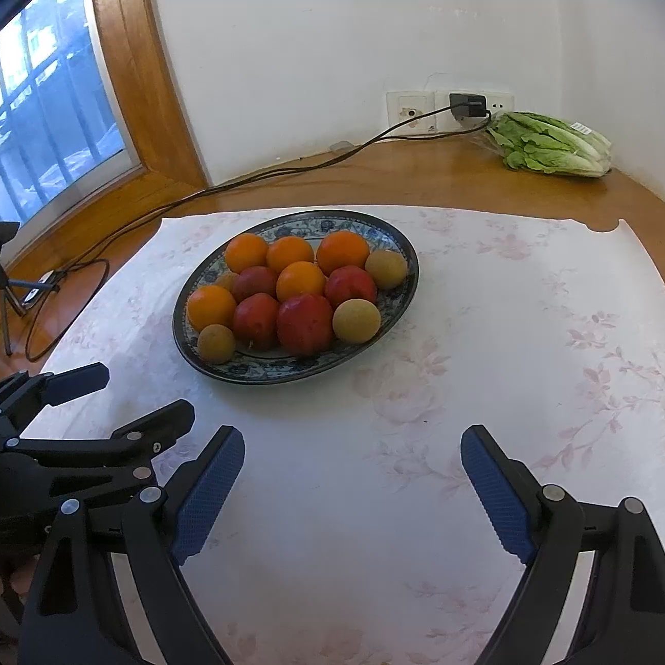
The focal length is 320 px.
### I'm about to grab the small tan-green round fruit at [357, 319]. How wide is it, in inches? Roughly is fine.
1

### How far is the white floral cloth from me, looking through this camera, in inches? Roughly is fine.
5

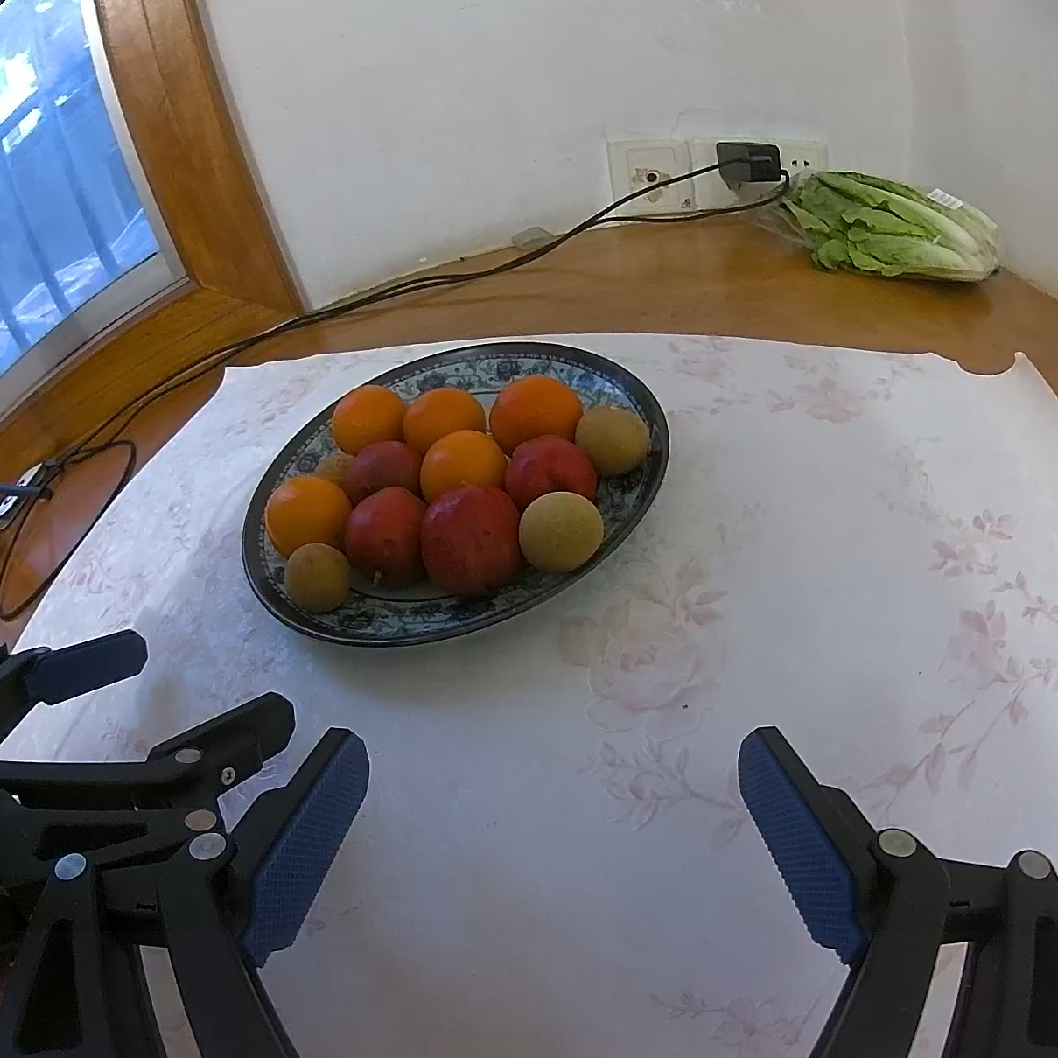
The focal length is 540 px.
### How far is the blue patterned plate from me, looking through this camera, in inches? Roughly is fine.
7

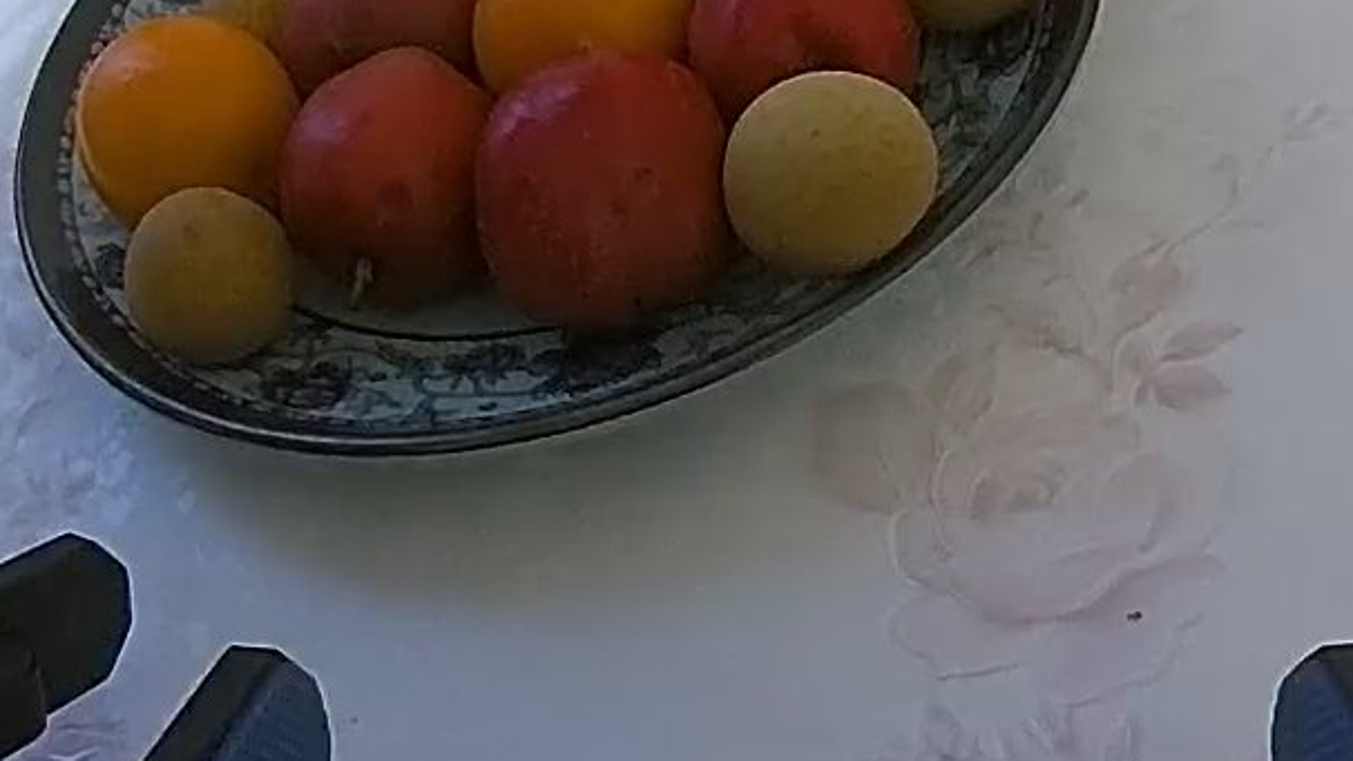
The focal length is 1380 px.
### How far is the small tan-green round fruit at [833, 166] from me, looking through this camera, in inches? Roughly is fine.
6

